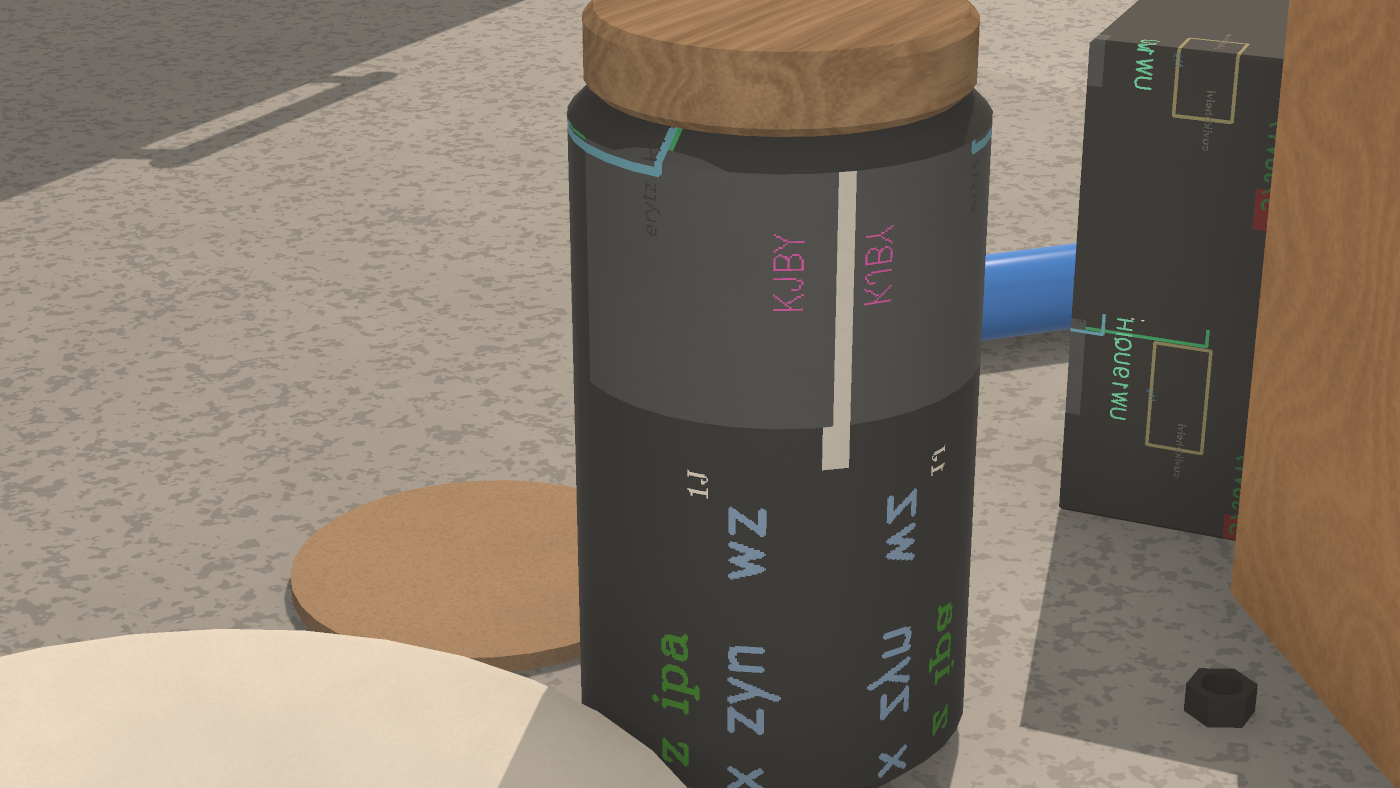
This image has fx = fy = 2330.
**What's the distance from my viewpoint to the coaster at column 451, row 572? Measure in cm. Round it. Leave out the unit.**
54

**Can you tell me which is farther away, the jar at column 777, row 379 or the nut at column 1220, row 697?**
nut

**How far is pixel column 743, row 142 from where the picture was taken? Measure in cm. Round it. Leave out the unit.**
40

**What's the camera depth reading for pixel column 1295, row 185? Measure in cm. Round it. Leave out the unit.**
49

**Looking at this photo, what's the depth of pixel column 1014, row 612? Measure in cm. Round it. Leave out the unit.**
53

